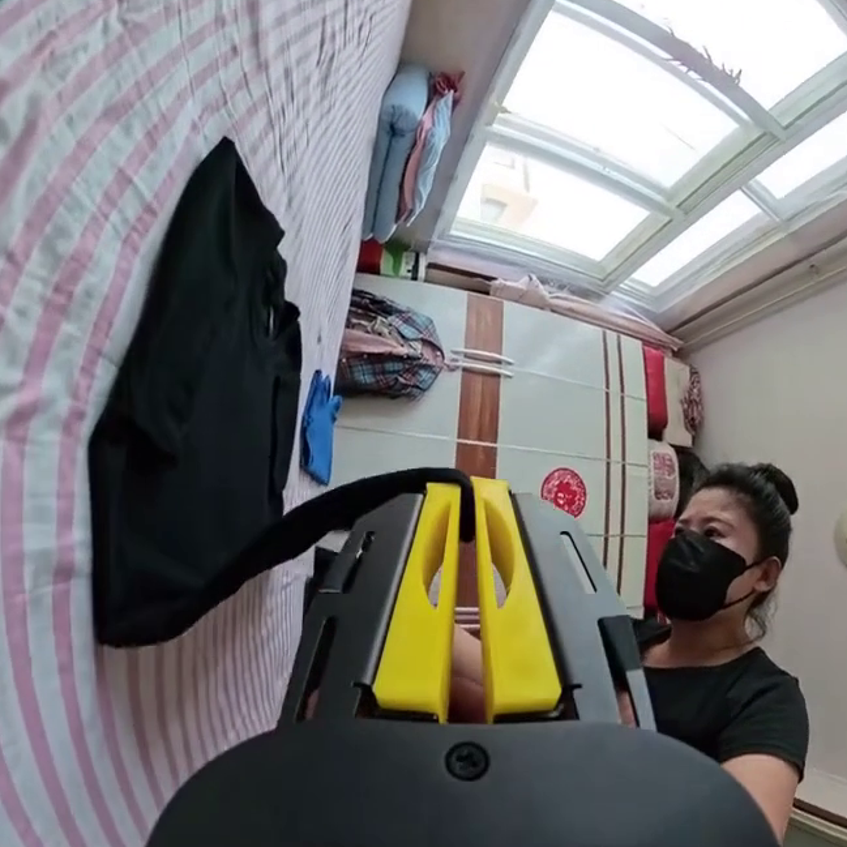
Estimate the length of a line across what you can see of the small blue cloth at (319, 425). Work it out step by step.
Actual size ≈ 24.0 cm
Edges: (312, 477), (326, 377)
Size in the image = sqrt((326 - 312)^2 + (477 - 377)^2) = 101 px
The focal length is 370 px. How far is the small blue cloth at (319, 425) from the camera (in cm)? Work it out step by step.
Distance = focal length * actual size / size in the image = 370 * 24.0 / 101 = 87.9 cm
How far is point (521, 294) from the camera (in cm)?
207.2
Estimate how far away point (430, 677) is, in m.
0.064
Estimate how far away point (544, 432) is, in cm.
199.0
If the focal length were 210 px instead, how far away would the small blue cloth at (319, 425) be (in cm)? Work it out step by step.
Distance = focal length * actual size / size in the image = 210 * 24.0 / 101 = 49.9 cm
